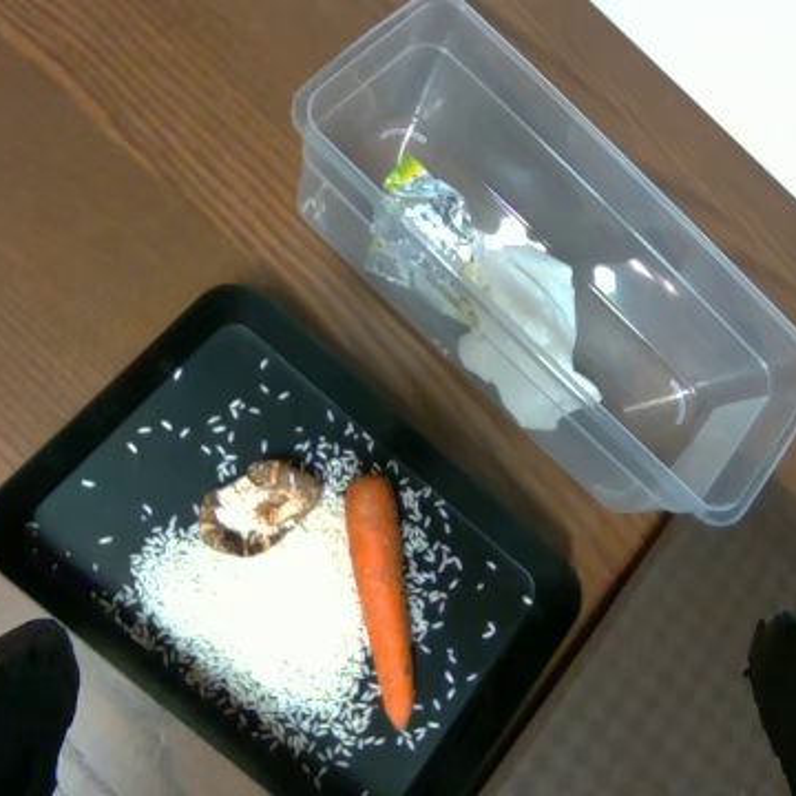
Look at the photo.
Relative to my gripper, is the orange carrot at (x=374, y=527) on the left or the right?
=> left
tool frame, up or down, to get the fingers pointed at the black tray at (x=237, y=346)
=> down
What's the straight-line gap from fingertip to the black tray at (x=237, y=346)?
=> approximately 34.4 cm
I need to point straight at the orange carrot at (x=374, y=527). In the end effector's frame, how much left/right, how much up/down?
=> left by 2.3 cm and down by 16.0 cm
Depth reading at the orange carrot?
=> approximately 38.8 cm
